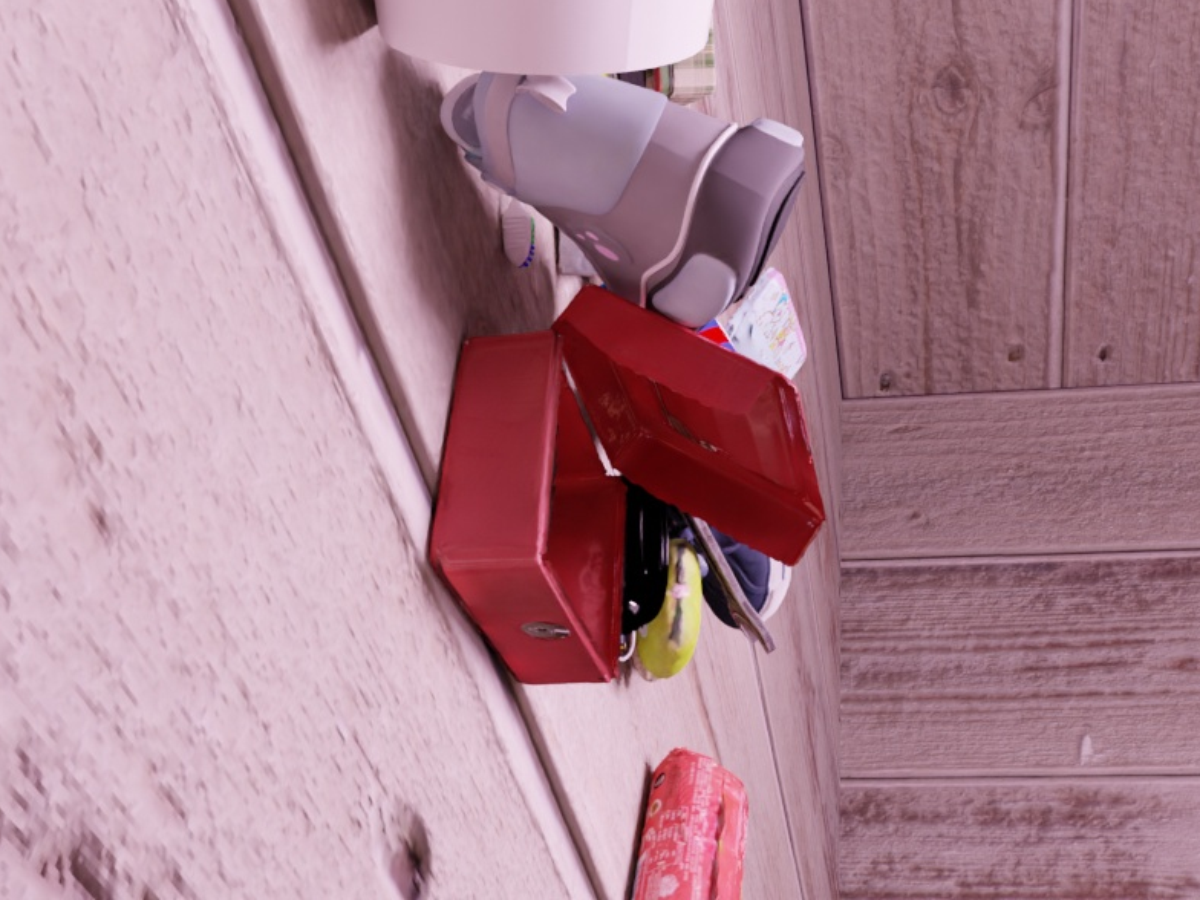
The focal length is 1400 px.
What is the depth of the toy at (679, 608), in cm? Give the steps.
Edges: (695, 551), (645, 680)
Physical span across the view ≈ 9.3 cm
Span in pixels = √((695 − 645)² + (680 − 551)²) = 138 px
Distance = focal length × physical span ÷ span in pixels = 1400 × 9.3 ÷ 138 = 94.3 cm
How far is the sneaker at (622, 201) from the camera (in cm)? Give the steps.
Edges: (441, 107), (777, 243)
Physical span across the view ≈ 17.8 cm
Span in pixels = √((777 − 441)² + (243 − 107)²) = 362 px
Distance = focal length × physical span ÷ span in pixels = 1400 × 17.8 ÷ 362 = 68.8 cm
